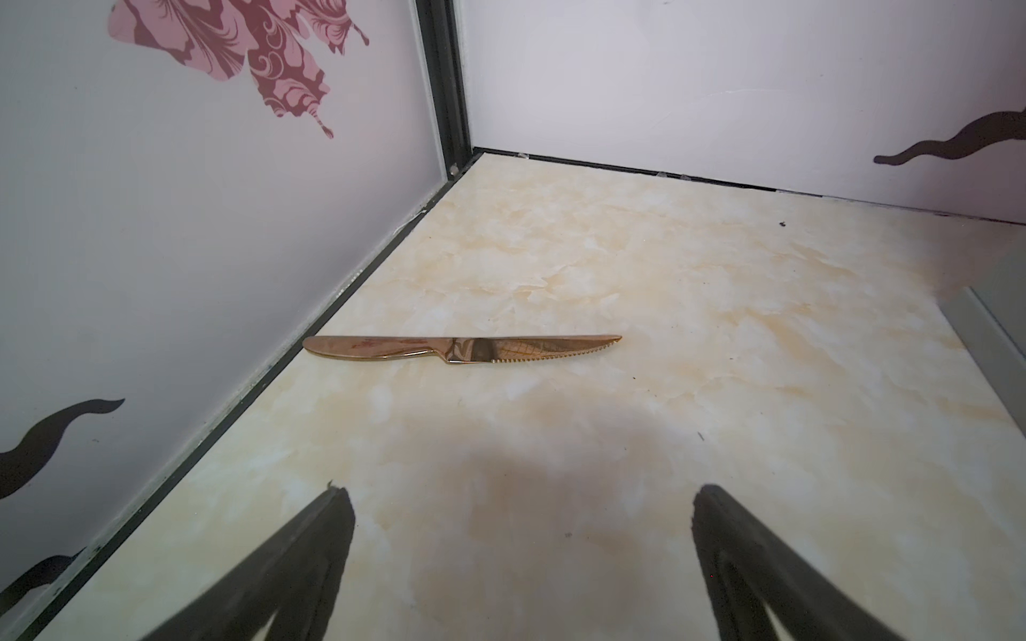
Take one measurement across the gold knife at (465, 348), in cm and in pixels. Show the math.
Physical size ≈ 20.1 cm
Opposite edges: (307, 350), (602, 348)
Size in pixels = sqrt((602 - 307)^2 + (350 - 348)^2) = 295 px
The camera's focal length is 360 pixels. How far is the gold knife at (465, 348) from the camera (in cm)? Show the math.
Distance from the camera = focal length * physical size / size in pixels = 360 * 20.1 / 295 = 24.5 cm
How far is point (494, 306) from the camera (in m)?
0.27
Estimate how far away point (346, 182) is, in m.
0.35
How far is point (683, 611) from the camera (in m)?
0.15
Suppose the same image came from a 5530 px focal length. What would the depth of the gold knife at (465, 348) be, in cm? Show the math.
Distance from the camera = focal length * physical size / size in pixels = 5530 * 20.1 / 295 = 376.8 cm
